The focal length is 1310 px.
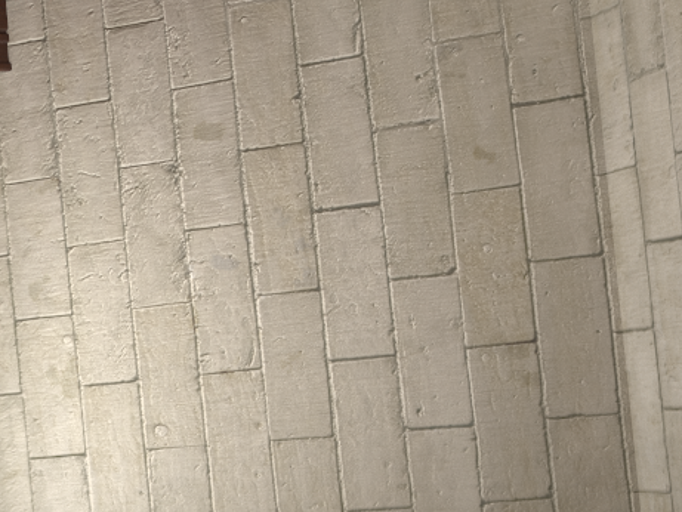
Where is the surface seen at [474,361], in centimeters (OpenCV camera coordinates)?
(58, 46, 574)

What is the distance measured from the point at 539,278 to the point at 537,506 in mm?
983

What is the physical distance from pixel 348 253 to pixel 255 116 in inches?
30.9

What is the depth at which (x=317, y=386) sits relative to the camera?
5.92m

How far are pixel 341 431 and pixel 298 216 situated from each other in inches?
39.2

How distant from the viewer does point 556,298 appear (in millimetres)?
5676

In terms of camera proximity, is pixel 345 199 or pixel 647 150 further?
pixel 345 199

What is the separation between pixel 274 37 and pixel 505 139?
1178 mm

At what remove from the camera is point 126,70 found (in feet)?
20.7

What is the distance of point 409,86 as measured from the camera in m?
5.92

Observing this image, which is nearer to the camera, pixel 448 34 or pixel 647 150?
pixel 647 150

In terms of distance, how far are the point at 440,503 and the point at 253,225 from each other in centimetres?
153

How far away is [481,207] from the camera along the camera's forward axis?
5.79 m

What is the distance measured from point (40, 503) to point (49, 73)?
209 cm

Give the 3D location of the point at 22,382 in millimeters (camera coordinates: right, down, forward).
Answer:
(-1553, 615, 6314)

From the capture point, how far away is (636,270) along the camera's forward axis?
18.1ft

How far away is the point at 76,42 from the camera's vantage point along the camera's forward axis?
6.37 meters

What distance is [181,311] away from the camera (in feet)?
20.1

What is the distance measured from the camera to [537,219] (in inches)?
225

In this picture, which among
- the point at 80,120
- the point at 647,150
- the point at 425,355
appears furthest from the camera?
the point at 80,120

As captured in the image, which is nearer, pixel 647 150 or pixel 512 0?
pixel 647 150

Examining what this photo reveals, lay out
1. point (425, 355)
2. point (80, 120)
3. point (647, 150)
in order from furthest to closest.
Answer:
point (80, 120)
point (425, 355)
point (647, 150)

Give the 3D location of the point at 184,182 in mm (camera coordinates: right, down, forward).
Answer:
(-737, -342, 6174)
